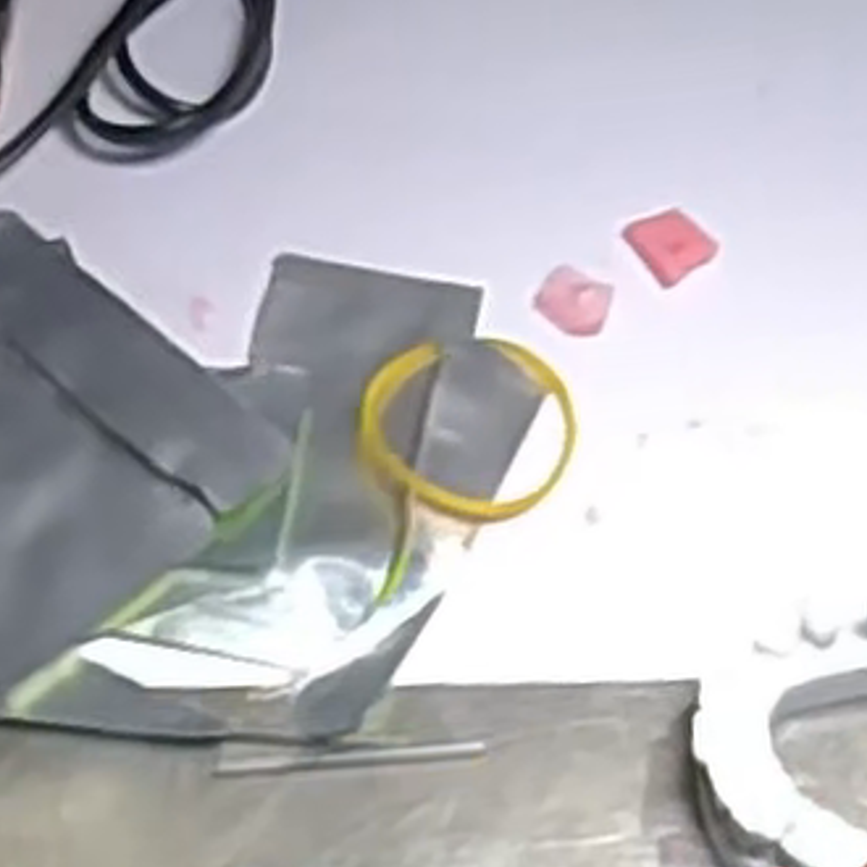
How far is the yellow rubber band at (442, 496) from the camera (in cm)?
34.1
